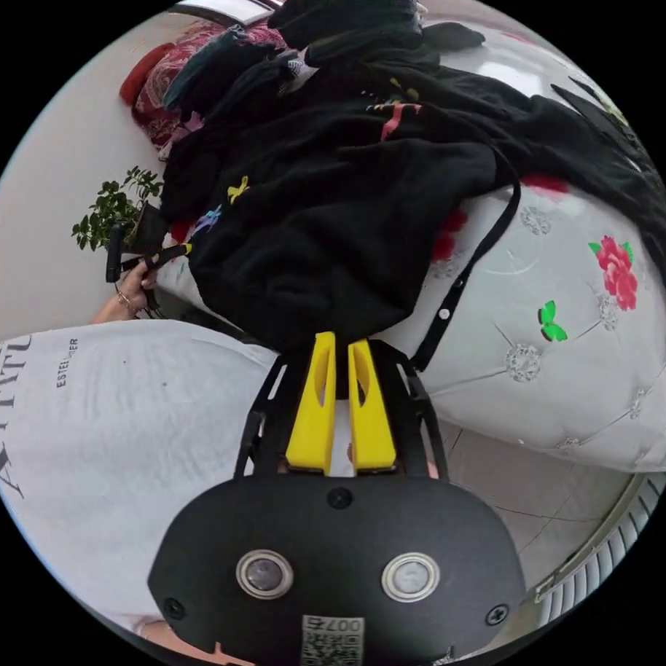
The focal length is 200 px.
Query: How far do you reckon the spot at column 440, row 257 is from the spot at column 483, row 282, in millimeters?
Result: Approximately 53 mm.
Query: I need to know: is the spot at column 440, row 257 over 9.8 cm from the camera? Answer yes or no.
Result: Yes.
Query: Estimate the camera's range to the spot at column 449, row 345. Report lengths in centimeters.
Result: Maybe 19.1 cm.
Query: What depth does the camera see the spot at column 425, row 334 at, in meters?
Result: Roughly 0.204 m from the viewpoint.
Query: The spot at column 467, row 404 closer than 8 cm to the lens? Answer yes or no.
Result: No.
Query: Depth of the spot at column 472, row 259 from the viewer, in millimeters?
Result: Somewhere near 179 mm.
